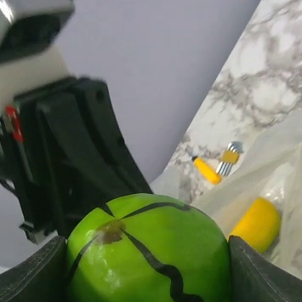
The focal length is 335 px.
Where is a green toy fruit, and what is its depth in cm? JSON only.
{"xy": [146, 284], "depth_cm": 11.1}
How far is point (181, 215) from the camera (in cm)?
12.9
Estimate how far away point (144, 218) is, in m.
0.123
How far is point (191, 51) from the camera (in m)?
0.720
